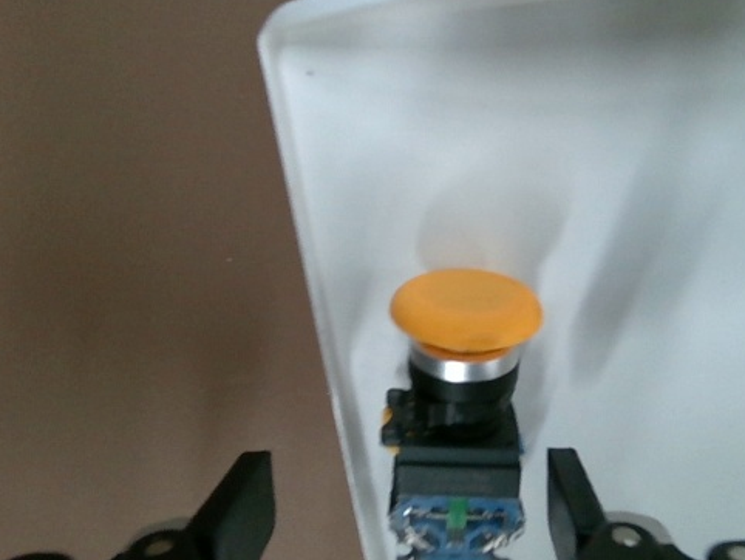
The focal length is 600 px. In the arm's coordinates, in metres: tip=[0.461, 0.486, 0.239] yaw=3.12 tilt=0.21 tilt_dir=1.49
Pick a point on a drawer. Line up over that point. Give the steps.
Drawer: at (722, 189)
Where the gripper would land: (409, 470)
Gap right in the picture ≈ 0.091 m
Gap up in the picture ≈ 0.070 m
Picture right, in the arm's axes = (cos(yaw), sin(yaw)) = (cos(3.12), sin(3.12)) = (-1.000, 0.022)
Picture up, in the arm's axes = (-sin(yaw), cos(yaw)) = (-0.022, -1.000)
Move = gap right * picture right + gap up * picture up = 0.091 * (-1.000, 0.022) + 0.070 * (-0.022, -1.000) = (-0.093, -0.068) m
New position = tip + move = (0.461, 0.486) + (-0.093, -0.068) = (0.368, 0.418) m
Distance to move = sqrt((-0.093)^2 + (-0.068)^2) = 0.115 m
Lined up already (within 0.02 m)? 0.115 >= 0.02, so no
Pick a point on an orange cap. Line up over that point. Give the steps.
Orange cap: at (466, 311)
Where the gripper would land: (409, 470)
Gap right in the picture ≈ 0.016 m
Gap up in the picture ≈ 0.045 m
Picture right, in the arm's axes = (cos(yaw), sin(yaw)) = (cos(3.12), sin(3.12)) = (-1.000, 0.022)
Picture up, in the arm's axes = (-sin(yaw), cos(yaw)) = (-0.022, -1.000)
Move = gap right * picture right + gap up * picture up = 0.016 * (-1.000, 0.022) + 0.045 * (-0.022, -1.000) = (-0.017, -0.045) m
New position = tip + move = (0.461, 0.486) + (-0.017, -0.045) = (0.444, 0.441) m
Distance to move = sqrt((-0.017)^2 + (-0.045)^2) = 0.048 m
Lined up already (within 0.02 m)? 0.048 >= 0.02, so no
